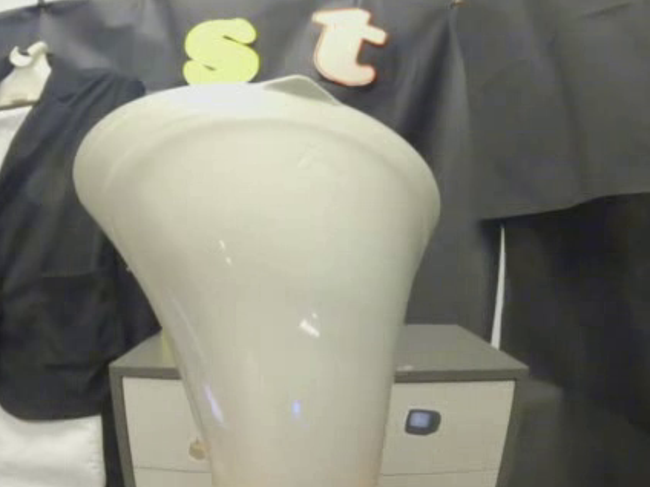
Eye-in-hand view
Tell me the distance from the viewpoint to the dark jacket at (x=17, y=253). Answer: 61.0 cm
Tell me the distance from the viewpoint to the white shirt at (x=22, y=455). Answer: 54.4 cm
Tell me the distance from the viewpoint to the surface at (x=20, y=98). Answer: 68.5 cm
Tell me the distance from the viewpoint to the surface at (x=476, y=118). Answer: 122.6 cm
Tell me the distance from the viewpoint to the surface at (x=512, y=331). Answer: 116.5 cm
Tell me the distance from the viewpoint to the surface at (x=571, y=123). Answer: 85.5 cm
